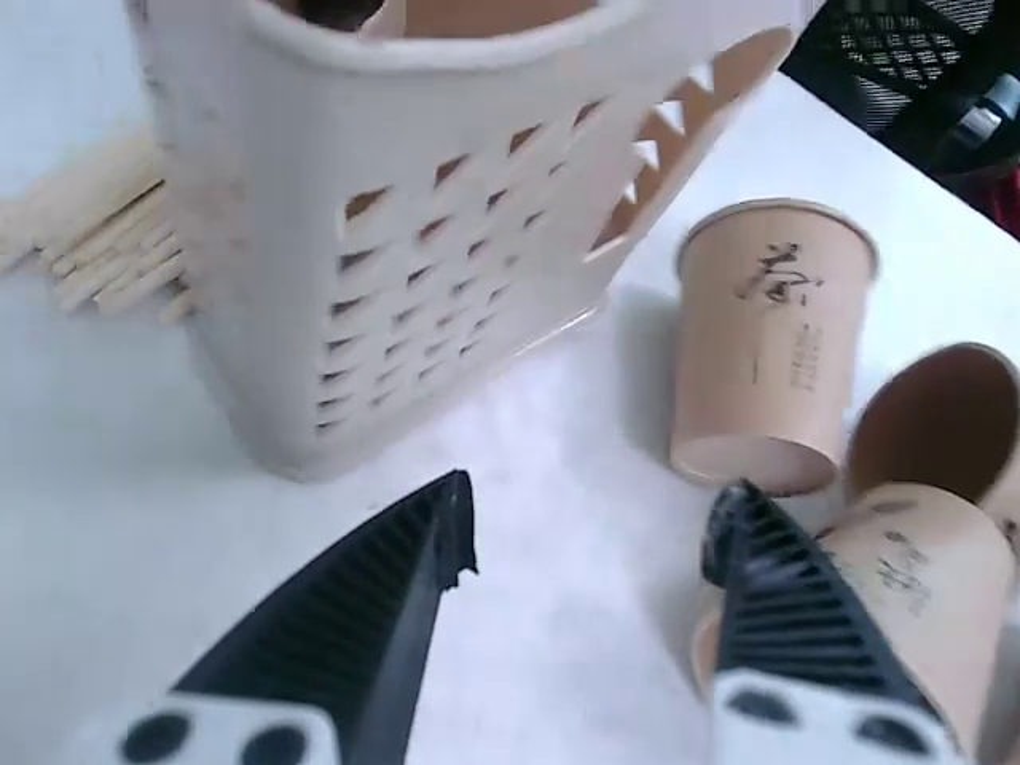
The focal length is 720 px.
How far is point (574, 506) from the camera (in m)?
0.249
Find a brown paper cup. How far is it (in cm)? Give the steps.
Position in the image: (776, 271)
Edges: (679, 329), (855, 359)
Apparent span = √((855 − 679)² + (359 − 329)²) = 179 px
Physical span ≈ 5.7 cm
Distance = focal length × physical span ÷ apparent span = 720 × 5.7 ÷ 179 = 22.9 cm
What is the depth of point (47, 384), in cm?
21.4
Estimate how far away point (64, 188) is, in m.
0.247
